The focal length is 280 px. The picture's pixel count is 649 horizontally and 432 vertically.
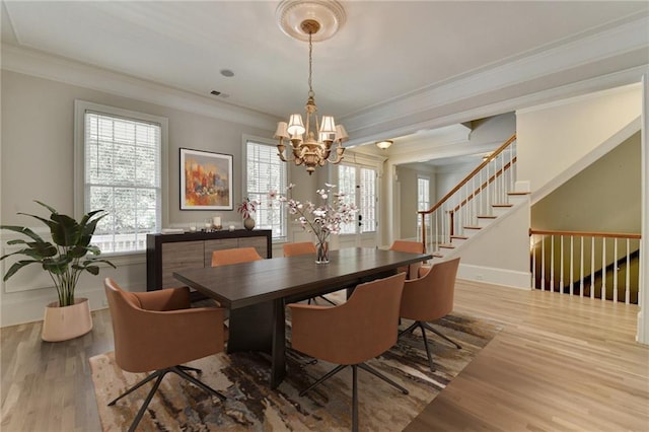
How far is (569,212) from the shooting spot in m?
5.02

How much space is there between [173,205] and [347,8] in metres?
3.31

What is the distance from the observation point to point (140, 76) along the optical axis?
3.57 meters

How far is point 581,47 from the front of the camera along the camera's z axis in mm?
2803

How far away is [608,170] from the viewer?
4652 millimetres

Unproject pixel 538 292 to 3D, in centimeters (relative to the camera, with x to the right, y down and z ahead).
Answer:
(315, 113, 419)

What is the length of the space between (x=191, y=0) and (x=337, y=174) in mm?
4168

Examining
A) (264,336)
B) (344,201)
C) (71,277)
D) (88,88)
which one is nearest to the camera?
(264,336)

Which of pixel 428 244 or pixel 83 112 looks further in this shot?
pixel 428 244

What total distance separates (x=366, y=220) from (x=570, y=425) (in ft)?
17.9

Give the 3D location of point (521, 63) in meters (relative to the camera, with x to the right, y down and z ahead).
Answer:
(2.19, -1.69, 3.16)

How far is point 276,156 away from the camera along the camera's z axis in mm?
5203

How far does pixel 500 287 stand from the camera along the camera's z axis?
445cm

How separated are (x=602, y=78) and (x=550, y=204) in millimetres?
3050

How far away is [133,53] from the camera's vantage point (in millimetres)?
3033

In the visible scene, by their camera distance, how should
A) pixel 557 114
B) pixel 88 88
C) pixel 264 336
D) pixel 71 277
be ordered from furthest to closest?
pixel 557 114 > pixel 88 88 > pixel 71 277 > pixel 264 336

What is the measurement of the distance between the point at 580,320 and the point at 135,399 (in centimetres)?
421

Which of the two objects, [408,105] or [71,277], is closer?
[71,277]

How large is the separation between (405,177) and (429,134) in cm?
212

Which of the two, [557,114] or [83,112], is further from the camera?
[557,114]

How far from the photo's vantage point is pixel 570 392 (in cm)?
192

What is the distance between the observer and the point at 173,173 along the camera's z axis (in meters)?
4.09

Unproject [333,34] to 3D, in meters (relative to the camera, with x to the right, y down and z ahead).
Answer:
(0.08, -1.62, 2.55)
